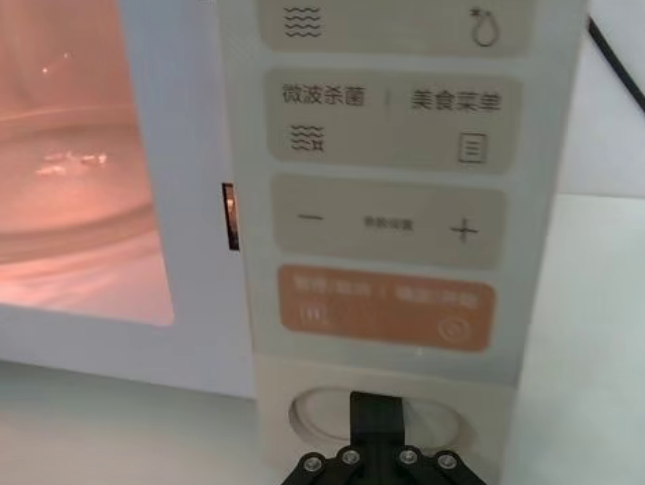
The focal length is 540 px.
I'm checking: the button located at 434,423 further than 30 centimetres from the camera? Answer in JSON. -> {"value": false}
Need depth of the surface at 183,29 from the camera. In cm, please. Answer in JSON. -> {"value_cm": 12.6}
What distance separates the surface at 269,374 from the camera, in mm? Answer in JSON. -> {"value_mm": 172}
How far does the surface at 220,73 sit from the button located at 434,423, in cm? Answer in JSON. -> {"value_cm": 12.3}
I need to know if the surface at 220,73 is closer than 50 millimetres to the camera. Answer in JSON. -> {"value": false}
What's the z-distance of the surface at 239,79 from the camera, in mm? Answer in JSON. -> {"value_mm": 127}
